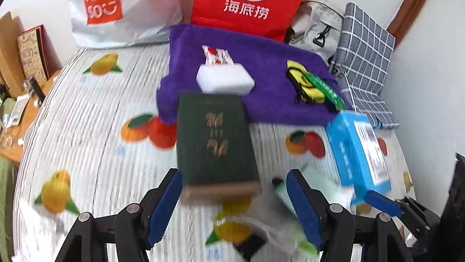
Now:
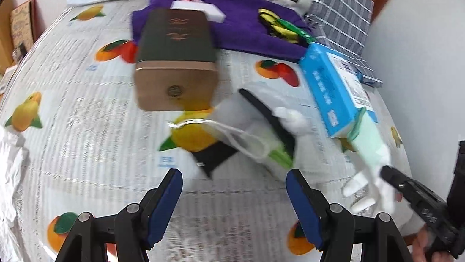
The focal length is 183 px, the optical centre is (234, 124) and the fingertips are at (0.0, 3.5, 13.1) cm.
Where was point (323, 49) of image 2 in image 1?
[351, 119]
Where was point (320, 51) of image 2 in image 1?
[347, 124]
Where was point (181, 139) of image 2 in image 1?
[223, 233]
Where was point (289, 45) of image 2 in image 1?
[318, 114]
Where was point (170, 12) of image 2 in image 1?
[203, 102]
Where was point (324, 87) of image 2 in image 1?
[347, 161]
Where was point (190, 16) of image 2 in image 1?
[224, 107]
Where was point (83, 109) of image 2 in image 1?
[122, 201]
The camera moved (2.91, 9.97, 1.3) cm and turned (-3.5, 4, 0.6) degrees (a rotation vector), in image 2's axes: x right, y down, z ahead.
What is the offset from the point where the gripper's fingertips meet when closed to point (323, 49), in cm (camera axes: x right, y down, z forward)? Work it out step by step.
Same point in image 1: (351, 119)
Lens distortion: too large to triangulate
Estimated depth ~ 26.6 cm
Right of the camera ~ 15.2 cm
Down from the camera ~ -12.7 cm
Offset = (right, down, depth) - fingertips = (15.2, -12.7, 26.6) - (0.0, 3.5, 13.1) = (15.2, -16.2, 13.5) cm
Would the fingertips close on that exact spot? no
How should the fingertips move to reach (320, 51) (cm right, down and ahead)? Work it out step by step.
Same point in image 1: (347, 124)
Lens distortion: too large to triangulate
Estimated depth ~ 26.0 cm
Right of the camera ~ 14.0 cm
Down from the camera ~ -11.9 cm
Offset = (right, down, depth) - fingertips = (14.0, -11.9, 26.0) - (0.0, 3.5, 13.1) = (14.0, -15.4, 12.9) cm
Would the fingertips close on that exact spot? no
